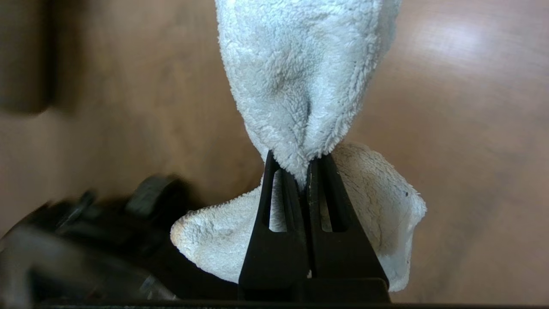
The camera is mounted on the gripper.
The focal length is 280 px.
Of the floor located at (472, 128) and the surface at (85, 25), the camera is farther from the surface at (85, 25).
The estimated depth of the surface at (517, 14) from the camera is 325 millimetres.
The z-distance from the camera to the surface at (409, 46) is 378 millimetres.
The surface at (517, 260) sits 486 millimetres from the camera.
